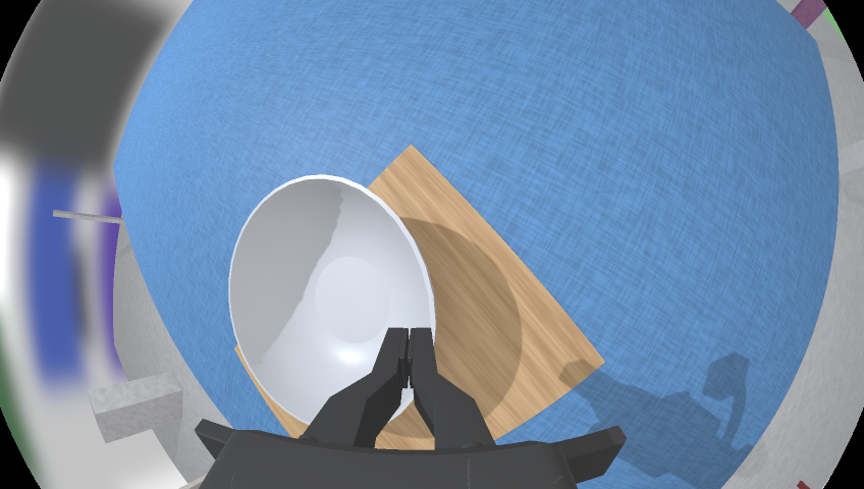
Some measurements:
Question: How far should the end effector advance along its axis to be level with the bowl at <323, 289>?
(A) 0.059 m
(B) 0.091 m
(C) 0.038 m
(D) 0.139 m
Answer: D

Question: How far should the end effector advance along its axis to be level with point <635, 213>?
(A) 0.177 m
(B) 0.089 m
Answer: B

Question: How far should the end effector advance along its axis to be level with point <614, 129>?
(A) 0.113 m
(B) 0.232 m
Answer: A

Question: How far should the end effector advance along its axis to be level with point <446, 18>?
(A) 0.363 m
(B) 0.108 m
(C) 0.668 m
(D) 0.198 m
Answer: D

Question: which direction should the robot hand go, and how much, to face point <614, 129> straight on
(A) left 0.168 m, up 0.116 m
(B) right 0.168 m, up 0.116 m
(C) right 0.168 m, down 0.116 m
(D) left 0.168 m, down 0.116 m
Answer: B

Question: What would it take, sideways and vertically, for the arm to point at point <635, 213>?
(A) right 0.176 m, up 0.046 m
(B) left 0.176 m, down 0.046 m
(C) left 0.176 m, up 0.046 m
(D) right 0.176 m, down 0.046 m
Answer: A

